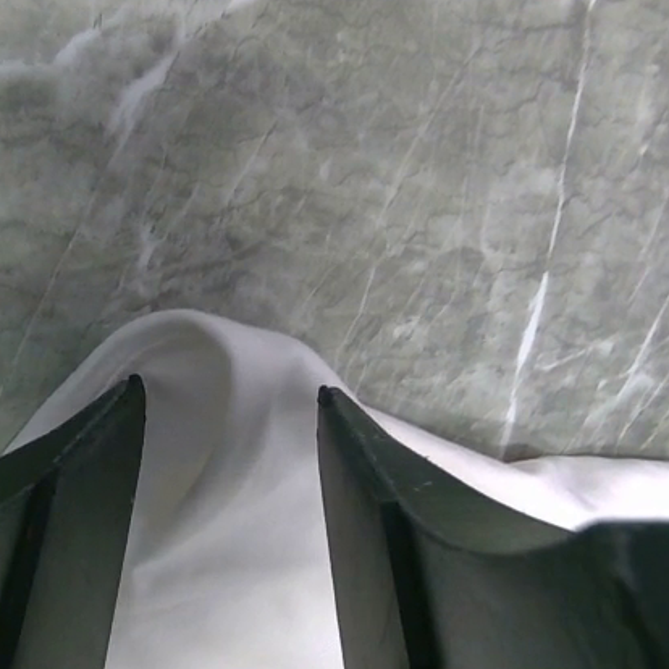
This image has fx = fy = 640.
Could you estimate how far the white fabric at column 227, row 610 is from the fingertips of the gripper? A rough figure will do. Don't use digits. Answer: sixty-eight millimetres
